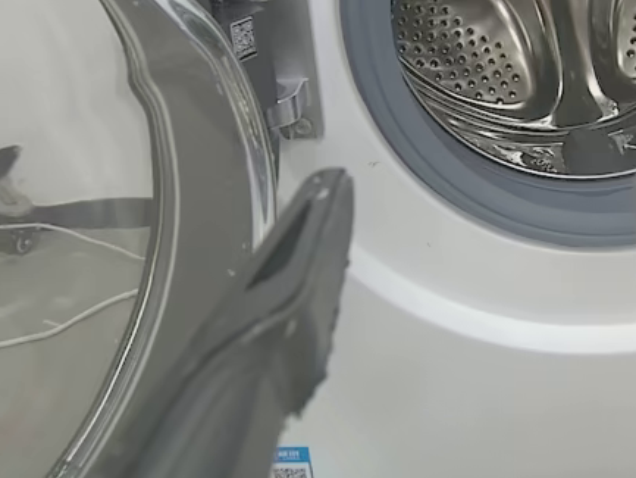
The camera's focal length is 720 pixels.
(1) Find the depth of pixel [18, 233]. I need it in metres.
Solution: 0.321 m
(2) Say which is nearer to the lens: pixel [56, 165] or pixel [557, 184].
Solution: pixel [56, 165]
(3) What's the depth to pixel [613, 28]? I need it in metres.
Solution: 0.739 m
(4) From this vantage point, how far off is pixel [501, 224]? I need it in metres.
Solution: 0.496 m
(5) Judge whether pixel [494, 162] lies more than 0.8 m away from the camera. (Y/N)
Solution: N
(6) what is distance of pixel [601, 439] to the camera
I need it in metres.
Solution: 0.568 m
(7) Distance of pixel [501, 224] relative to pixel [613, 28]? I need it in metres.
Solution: 0.384 m
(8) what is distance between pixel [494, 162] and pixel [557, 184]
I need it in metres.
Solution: 0.050 m
